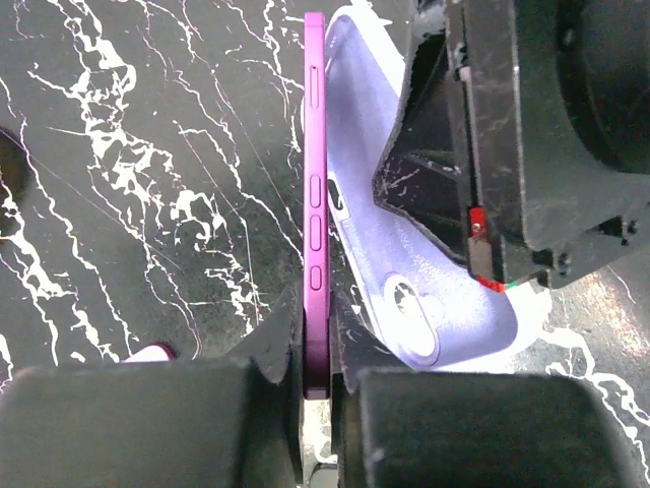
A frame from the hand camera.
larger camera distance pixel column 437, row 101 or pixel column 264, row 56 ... Pixel column 264, row 56
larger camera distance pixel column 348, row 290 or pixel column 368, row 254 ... Pixel column 348, row 290
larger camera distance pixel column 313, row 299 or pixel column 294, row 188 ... Pixel column 294, row 188
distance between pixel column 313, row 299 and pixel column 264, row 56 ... 0.242 m
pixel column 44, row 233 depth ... 0.303 m
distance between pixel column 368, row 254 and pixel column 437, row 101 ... 0.127 m
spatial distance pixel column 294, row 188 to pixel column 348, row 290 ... 0.082 m
